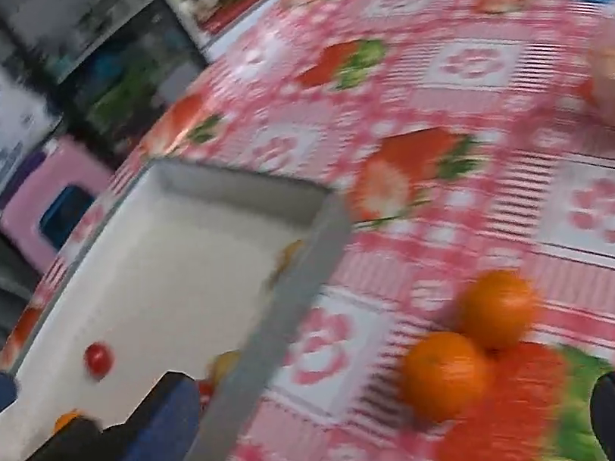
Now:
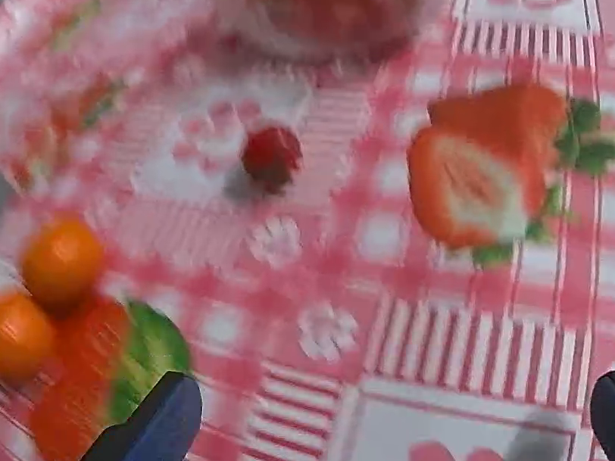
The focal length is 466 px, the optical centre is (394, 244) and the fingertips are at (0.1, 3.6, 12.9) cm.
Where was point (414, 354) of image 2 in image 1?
out of view
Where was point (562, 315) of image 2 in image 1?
out of view
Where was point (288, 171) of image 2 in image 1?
out of view
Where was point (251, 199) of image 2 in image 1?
out of view
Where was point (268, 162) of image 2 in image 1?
out of view
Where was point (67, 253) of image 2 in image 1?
[513, 302]
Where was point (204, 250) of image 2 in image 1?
out of view
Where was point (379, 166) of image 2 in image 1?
out of view
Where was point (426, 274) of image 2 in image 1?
out of view
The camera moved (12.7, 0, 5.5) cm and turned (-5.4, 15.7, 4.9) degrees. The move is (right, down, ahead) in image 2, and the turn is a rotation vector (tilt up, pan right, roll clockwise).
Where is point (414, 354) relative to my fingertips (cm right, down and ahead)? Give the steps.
Match in image 1: out of view, so can't triangulate
Depth by eye ≈ 13.9 cm
Right of the camera = (x − centre x) × depth / focal length = (414 − 394) × 13.9 / 466 = 0.6 cm
Down from the camera = (y − centre y) × depth / focal length = (354 − 244) × 13.9 / 466 = 3.3 cm
From the fingertips = (right, down, depth) − fingertips = (0.6, 3.3, 13.9) − (0.1, 3.6, 12.9) = (0.5, -0.3, 1.0) cm
Between the fingers? maybe
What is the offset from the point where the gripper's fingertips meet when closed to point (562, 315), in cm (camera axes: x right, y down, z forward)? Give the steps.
Match in image 1: out of view, so can't triangulate
Depth by eye ≈ 13.8 cm
Right of the camera ≈ 5.3 cm
Down from the camera ≈ 2.2 cm
From the fingertips = (right, down, depth) − fingertips = (5.3, 2.2, 13.8) − (0.1, 3.6, 12.9) = (5.2, -1.4, 0.9) cm
Between the fingers? no
